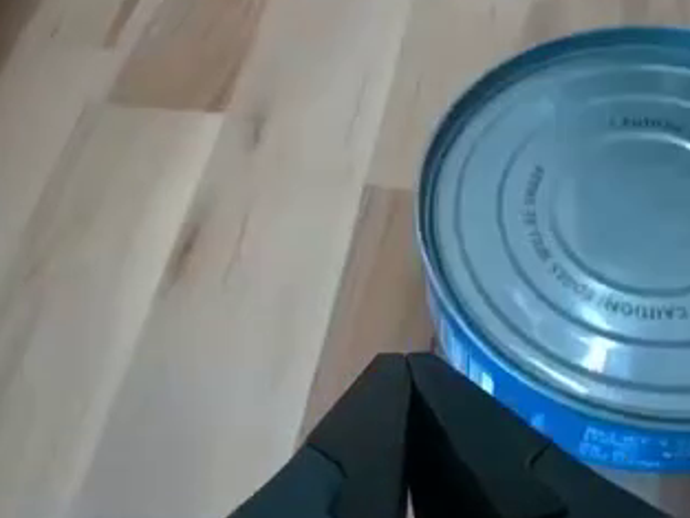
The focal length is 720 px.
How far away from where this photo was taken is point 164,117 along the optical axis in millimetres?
200

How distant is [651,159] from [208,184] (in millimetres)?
107

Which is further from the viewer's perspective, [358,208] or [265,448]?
[358,208]

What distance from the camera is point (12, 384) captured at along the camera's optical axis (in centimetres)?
16.5

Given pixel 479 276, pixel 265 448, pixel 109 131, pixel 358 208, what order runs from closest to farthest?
1. pixel 479 276
2. pixel 265 448
3. pixel 358 208
4. pixel 109 131

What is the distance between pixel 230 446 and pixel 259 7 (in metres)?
0.134

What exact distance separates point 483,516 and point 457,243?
70 millimetres

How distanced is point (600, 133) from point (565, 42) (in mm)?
21

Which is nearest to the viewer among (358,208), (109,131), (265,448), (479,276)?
(479,276)

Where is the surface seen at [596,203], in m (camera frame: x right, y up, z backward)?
(0.046, 0.010, -0.131)

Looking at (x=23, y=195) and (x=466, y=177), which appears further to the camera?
(x=23, y=195)

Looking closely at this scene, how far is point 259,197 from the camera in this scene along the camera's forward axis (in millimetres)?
182

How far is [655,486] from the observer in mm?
134

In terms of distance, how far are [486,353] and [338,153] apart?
0.082 m

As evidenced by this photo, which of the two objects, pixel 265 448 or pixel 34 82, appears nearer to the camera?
pixel 265 448

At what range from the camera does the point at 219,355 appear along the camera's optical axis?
6.34 inches

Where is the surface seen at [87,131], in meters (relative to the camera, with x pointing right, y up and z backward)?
(-0.073, 0.036, -0.202)

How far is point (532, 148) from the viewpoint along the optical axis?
5.42 inches

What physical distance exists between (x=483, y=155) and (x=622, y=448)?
0.058 metres

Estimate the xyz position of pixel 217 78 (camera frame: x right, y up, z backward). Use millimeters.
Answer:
(-37, 52, -205)

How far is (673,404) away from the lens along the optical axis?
113 mm

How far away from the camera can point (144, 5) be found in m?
0.226

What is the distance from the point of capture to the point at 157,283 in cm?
17.3
